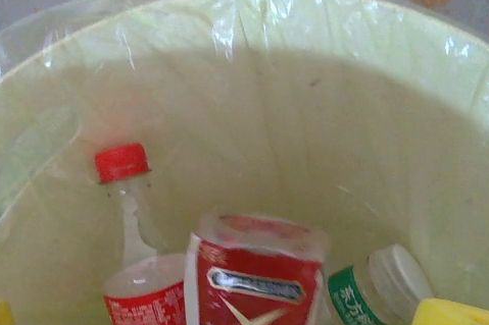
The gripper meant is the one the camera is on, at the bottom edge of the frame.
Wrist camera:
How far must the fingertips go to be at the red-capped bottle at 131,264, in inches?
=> Close to 5.8 inches.
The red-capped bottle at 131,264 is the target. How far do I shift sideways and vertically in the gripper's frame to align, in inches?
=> To line the gripper up with the red-capped bottle at 131,264 in its own frame, it should move 1.9 inches to the left and 3.1 inches down.
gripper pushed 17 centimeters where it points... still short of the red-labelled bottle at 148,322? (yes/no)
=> no
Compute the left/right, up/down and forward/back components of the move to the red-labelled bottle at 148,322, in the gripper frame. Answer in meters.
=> It's 0.035 meters to the left, 0.099 meters down and 0.090 meters forward.
